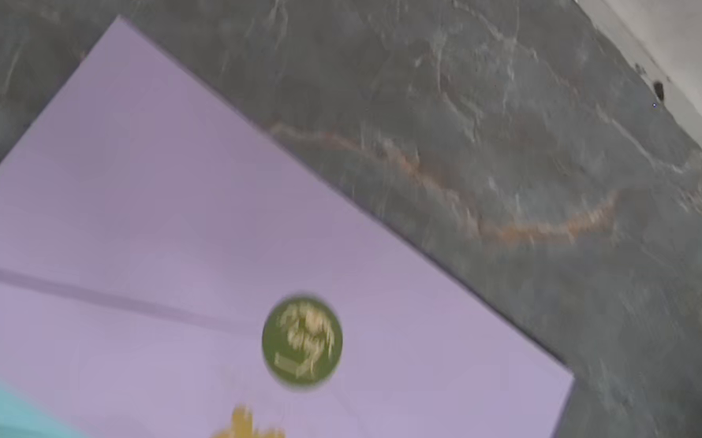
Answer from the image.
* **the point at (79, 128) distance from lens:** 16 centimetres.
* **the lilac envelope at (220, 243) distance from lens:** 18 centimetres.
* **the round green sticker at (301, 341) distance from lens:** 19 centimetres.
